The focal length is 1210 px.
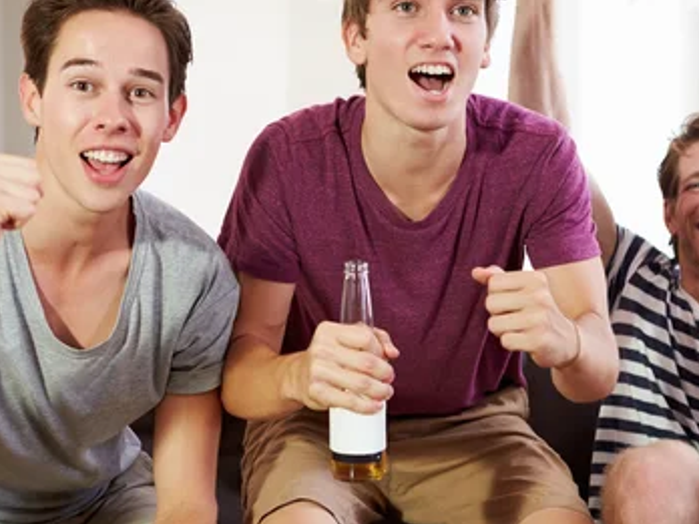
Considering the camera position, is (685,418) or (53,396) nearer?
(53,396)

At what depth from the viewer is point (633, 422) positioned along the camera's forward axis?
7.13ft

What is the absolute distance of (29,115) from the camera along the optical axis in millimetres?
1947

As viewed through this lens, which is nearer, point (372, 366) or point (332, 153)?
point (372, 366)

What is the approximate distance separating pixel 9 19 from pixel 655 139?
3.82 m

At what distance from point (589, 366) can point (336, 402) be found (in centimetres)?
43

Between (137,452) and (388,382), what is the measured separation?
0.64 meters

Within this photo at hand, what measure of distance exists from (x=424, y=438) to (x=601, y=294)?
1.34ft

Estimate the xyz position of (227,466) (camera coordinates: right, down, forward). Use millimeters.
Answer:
(-247, 418, 2483)

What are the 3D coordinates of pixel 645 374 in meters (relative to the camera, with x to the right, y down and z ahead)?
(0.54, 0.21, 2.19)

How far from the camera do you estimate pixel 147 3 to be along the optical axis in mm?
1885

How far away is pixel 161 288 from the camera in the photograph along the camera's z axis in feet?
6.20

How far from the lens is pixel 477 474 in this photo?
6.85ft

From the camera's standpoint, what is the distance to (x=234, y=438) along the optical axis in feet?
8.22

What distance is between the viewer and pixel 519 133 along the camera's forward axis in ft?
7.00

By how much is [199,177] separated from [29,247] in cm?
456

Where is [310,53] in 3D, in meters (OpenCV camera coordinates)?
(-0.22, -1.17, 6.82)

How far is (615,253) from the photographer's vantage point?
7.74ft

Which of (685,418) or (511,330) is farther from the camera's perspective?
(685,418)

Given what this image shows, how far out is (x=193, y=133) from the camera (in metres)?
6.35

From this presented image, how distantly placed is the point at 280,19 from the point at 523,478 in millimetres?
5110
